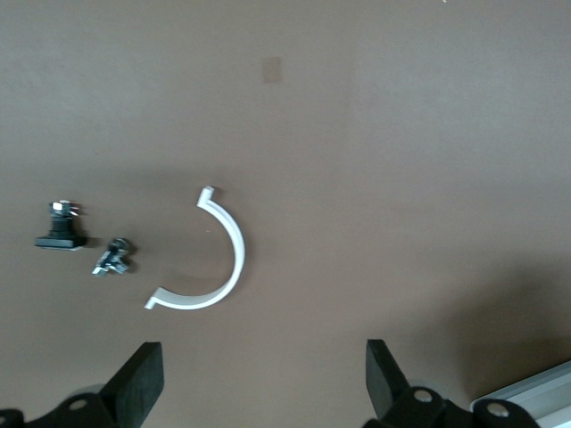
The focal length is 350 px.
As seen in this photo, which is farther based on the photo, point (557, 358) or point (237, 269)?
point (557, 358)

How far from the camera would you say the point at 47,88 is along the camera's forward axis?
0.435m

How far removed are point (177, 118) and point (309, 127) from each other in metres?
0.168

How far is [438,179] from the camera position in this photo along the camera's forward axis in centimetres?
45.6

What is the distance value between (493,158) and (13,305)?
0.711m

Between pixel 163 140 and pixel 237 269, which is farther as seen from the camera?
pixel 237 269

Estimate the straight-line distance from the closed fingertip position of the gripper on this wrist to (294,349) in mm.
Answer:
384

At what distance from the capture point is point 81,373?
538 millimetres

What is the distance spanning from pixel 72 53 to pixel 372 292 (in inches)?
19.80

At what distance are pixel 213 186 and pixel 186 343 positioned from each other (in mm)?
246

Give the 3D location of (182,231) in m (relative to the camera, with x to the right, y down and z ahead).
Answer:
(-0.147, 0.019, 0.479)

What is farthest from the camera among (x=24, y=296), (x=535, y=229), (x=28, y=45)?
(x=24, y=296)

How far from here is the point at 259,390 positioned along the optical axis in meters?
0.541

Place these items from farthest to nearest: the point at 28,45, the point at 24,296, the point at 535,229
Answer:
the point at 24,296 → the point at 535,229 → the point at 28,45

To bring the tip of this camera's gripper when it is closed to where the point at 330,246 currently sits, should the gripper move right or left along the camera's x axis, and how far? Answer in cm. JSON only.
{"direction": "right", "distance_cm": 6.9}

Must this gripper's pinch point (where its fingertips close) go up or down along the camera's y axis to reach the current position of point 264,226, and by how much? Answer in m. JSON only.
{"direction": "up", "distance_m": 0.050}

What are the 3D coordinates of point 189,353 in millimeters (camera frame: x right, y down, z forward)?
(-151, 208, 526)

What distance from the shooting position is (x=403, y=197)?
0.462m

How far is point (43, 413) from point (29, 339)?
0.134 meters

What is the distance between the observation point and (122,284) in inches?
19.68

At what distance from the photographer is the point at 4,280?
501 mm

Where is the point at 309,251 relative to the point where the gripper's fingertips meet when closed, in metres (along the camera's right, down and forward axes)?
(0.039, -0.015, 0.319)

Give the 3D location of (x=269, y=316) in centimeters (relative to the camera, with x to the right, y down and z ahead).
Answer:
(-2.7, 14.6, 50.9)

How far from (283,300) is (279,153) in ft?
0.691

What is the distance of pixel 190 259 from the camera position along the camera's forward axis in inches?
19.22

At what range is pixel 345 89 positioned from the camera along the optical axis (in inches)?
16.93

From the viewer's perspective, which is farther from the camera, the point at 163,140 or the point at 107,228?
the point at 107,228
